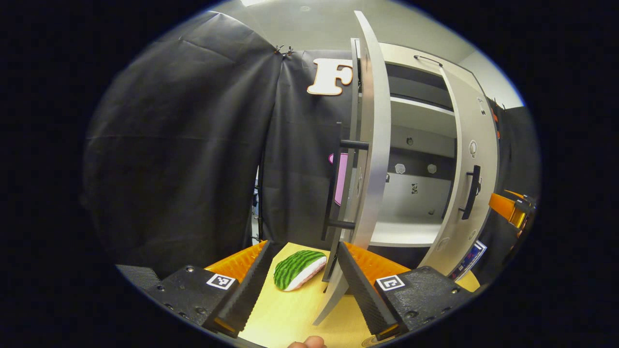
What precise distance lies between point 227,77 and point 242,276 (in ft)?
2.042

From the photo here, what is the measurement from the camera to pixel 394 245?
326mm

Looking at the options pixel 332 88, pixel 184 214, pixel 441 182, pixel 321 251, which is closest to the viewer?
pixel 184 214

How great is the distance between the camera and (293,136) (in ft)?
2.376

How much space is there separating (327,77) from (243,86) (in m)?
0.432

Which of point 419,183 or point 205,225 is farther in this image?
point 419,183

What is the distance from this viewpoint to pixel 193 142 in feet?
1.128

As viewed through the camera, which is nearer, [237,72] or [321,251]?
[237,72]

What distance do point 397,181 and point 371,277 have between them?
59.6cm

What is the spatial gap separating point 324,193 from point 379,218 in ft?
0.947

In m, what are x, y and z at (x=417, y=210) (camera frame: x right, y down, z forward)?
(0.469, 0.167, 0.543)

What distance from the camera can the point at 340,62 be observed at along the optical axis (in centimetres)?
60.5

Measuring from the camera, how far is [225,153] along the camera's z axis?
0.462 m

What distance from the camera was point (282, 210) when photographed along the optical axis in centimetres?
77.4

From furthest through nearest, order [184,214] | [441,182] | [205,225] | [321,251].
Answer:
[321,251]
[441,182]
[205,225]
[184,214]

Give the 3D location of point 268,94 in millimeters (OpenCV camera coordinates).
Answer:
(-194, -438, 611)

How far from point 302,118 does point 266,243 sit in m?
0.702

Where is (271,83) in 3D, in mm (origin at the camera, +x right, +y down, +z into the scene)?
(-189, -517, 613)

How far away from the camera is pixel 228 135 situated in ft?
1.498

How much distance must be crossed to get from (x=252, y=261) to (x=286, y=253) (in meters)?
0.741

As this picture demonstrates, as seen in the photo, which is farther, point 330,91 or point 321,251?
point 321,251

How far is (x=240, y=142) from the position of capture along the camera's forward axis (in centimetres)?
52.3

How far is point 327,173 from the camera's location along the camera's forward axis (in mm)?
707
